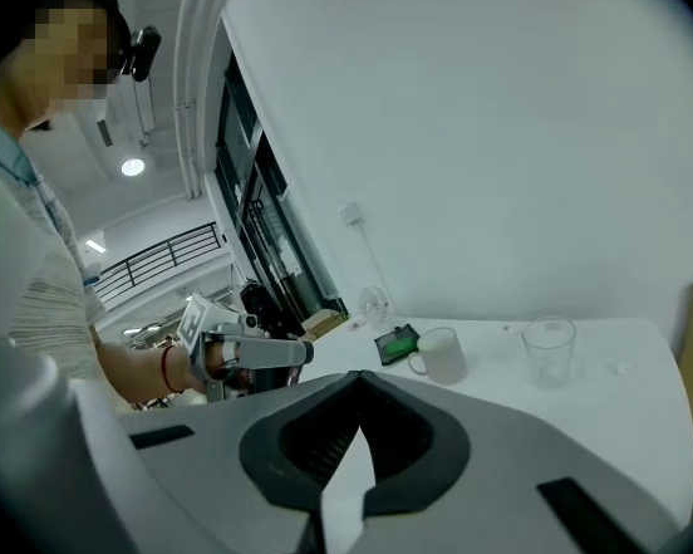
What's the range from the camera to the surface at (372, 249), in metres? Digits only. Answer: 0.840
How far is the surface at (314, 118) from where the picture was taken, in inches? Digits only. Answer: 29.3
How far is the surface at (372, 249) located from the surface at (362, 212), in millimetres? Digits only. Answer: 166
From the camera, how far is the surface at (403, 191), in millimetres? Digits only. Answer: 605
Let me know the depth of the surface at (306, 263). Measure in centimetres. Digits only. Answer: 209.9
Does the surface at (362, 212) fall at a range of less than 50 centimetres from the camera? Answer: No
